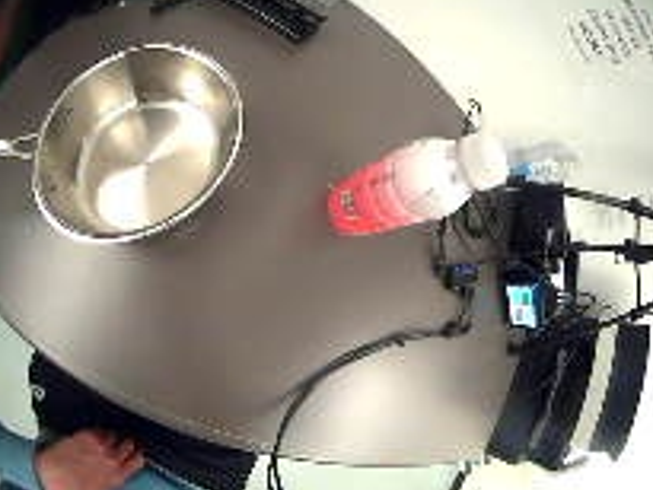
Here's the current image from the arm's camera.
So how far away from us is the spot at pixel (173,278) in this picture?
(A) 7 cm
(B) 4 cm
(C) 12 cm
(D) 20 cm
D
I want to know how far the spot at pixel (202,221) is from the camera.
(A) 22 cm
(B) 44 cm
A
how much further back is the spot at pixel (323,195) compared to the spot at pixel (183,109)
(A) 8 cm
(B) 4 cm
A
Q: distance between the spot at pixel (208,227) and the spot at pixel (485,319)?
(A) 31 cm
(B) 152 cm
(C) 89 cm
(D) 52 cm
D
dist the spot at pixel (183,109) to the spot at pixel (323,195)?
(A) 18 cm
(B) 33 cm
A
